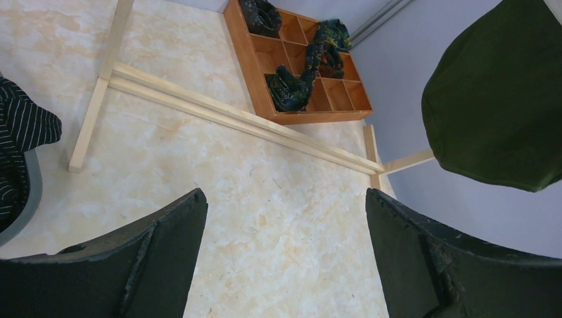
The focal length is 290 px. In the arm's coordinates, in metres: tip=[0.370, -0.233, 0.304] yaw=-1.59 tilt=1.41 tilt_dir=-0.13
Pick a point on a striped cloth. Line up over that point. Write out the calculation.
Striped cloth: at (30, 125)
Where the gripper would land: (152, 266)
Offset right in the picture ≈ -0.153 m
Offset up in the picture ≈ 0.102 m
Picture right, in the arm's axes = (cos(yaw), sin(yaw)) = (cos(-1.59), sin(-1.59)) = (-0.019, -1.000)
Picture up, in the arm's axes = (-sin(yaw), cos(yaw)) = (1.000, -0.019)
Move = offset right · picture right + offset up · picture up = -0.153 · (-0.019, -1.000) + 0.102 · (1.000, -0.019) = (0.105, 0.151) m
Target = tip + move = (0.370, -0.233) + (0.105, 0.151) = (0.475, -0.082) m
Length of the move = √(0.105² + 0.151²) = 0.184 m
Already lined up (within 0.02 m)? 0.184 ≥ 0.02, so no
